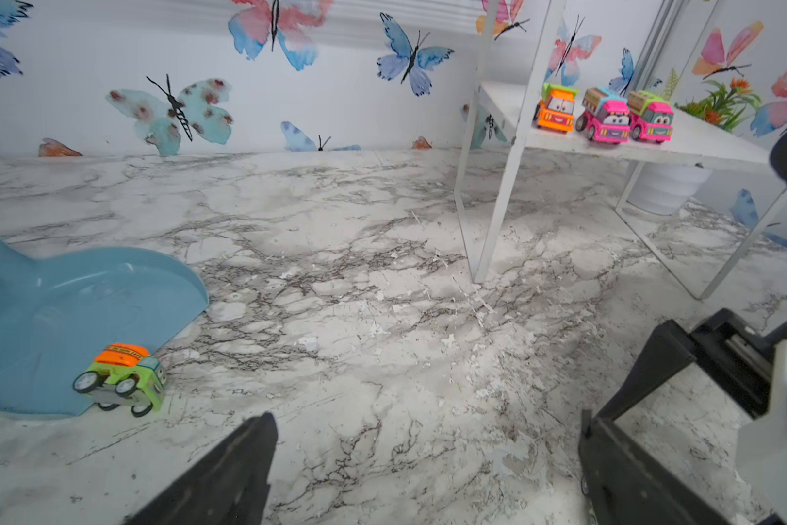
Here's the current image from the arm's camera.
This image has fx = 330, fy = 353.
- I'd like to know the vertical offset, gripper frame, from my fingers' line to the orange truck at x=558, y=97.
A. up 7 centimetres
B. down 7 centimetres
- A
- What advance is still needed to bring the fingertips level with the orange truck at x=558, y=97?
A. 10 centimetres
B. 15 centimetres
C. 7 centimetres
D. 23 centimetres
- D
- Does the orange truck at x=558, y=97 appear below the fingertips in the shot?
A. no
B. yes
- A
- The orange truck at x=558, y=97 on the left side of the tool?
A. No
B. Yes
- A
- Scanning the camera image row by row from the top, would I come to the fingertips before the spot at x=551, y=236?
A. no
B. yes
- A
